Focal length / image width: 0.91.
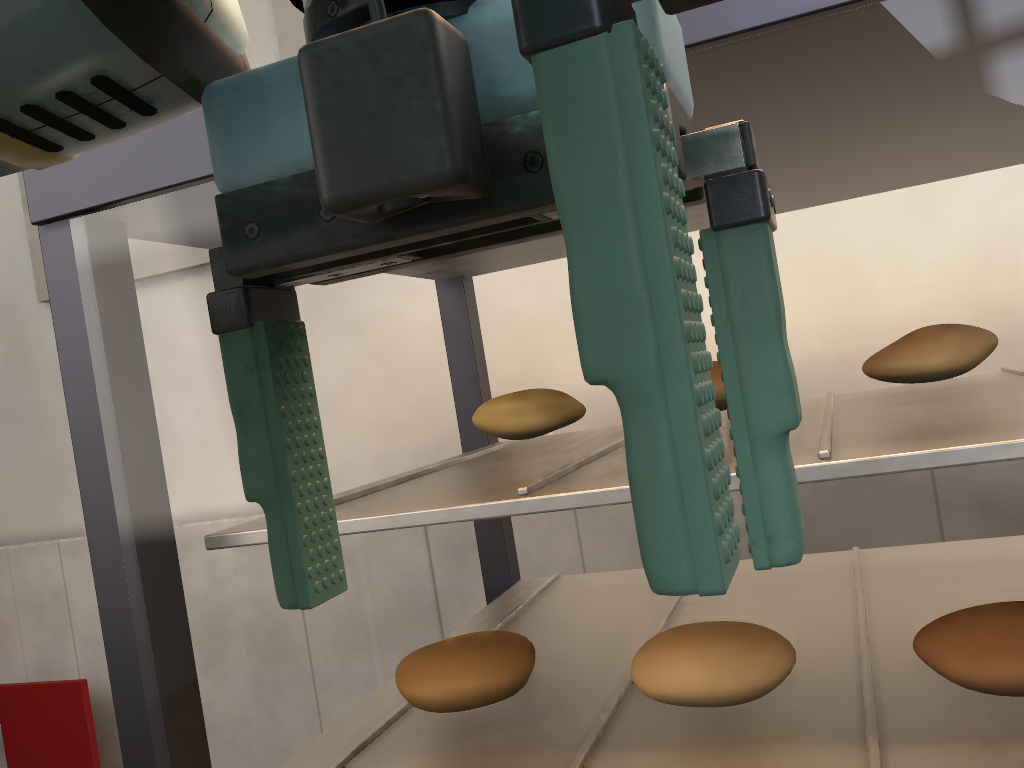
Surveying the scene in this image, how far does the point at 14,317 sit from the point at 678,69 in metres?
2.785

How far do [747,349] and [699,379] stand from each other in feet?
0.256

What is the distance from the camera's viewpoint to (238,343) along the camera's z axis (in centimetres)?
24.1

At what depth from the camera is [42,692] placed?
91.06 inches

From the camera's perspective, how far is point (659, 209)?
4.72 inches

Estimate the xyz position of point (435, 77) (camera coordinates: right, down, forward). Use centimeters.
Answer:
(-1.5, -6.0, 18.4)

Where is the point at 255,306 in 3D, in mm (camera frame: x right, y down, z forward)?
(-66, -20, 242)

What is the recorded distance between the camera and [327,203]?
193 mm

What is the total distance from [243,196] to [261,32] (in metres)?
2.304

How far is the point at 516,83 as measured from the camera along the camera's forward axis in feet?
0.656

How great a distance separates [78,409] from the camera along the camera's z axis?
69.1 cm

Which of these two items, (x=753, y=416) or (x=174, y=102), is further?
(x=174, y=102)

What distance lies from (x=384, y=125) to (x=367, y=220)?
26 mm

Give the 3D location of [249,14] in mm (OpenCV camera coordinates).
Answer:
(-647, -910, 2315)

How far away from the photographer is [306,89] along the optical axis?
0.633ft

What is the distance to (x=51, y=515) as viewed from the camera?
259.8cm

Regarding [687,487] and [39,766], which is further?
[39,766]

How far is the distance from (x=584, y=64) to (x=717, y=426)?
2.04 inches

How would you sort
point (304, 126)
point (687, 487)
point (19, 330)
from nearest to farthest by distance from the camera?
point (687, 487) → point (304, 126) → point (19, 330)

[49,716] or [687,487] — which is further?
[49,716]

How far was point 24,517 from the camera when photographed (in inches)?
103.53

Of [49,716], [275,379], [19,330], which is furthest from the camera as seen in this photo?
[19,330]

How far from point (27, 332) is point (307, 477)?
2.679 m
